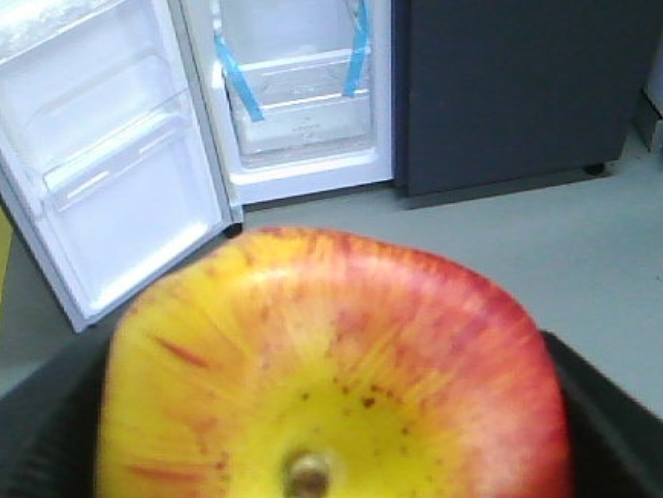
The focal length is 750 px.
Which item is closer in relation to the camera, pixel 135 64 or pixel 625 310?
pixel 135 64

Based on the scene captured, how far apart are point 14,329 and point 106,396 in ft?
4.986

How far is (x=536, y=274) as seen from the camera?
4.887ft

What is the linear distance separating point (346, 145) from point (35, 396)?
153.7 cm

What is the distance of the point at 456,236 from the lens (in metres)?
1.568

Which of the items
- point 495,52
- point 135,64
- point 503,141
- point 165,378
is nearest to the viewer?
point 165,378

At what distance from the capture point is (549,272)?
58.65 inches

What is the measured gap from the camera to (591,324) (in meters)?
1.407

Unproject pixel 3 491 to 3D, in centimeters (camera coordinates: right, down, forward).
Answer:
(-3.1, 2.3, 7.4)

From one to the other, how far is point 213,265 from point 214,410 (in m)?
0.020

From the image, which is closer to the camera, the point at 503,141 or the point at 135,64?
the point at 135,64

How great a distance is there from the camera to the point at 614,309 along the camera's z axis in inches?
56.10

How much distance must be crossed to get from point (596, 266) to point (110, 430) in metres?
1.497

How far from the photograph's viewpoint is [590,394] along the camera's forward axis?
0.098m

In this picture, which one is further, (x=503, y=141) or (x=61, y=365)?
(x=503, y=141)

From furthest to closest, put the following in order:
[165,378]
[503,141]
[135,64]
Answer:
1. [503,141]
2. [135,64]
3. [165,378]

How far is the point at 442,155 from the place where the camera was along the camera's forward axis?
4.965 feet

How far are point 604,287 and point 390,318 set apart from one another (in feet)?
4.771

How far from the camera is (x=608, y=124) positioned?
5.015 feet

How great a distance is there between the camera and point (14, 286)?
1.561m

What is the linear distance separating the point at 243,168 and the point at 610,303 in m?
0.771

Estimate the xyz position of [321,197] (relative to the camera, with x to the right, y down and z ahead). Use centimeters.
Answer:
(-2.2, -11.4, 167.1)

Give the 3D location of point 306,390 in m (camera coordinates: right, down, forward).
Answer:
(-0.003, 0.017, 0.094)
